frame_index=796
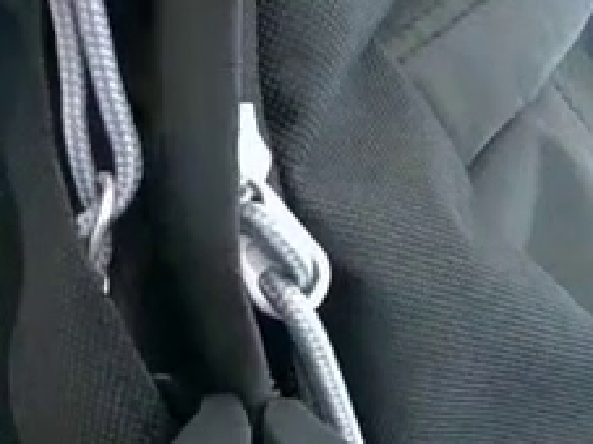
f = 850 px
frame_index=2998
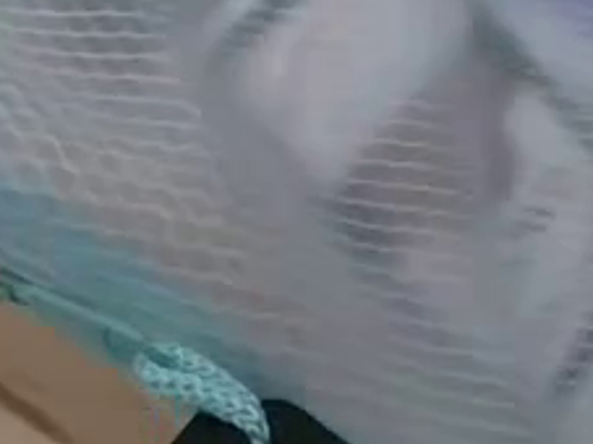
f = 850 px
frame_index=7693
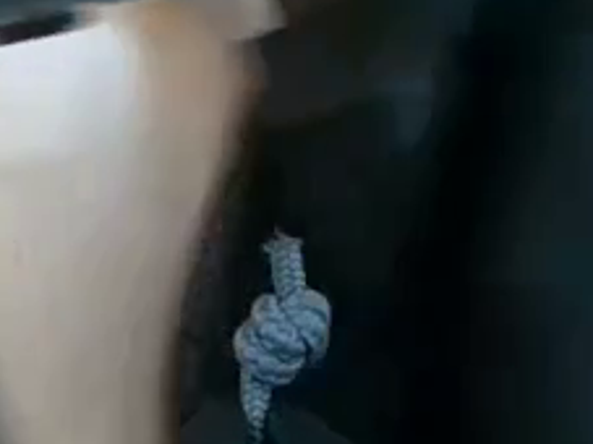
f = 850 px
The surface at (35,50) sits twenty-seven centimetres from the camera.
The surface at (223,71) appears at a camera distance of twenty-nine centimetres.
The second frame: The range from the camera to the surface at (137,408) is seventeen centimetres.
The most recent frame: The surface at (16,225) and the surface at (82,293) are three centimetres apart.
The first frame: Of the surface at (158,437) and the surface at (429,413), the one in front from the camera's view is the surface at (158,437).
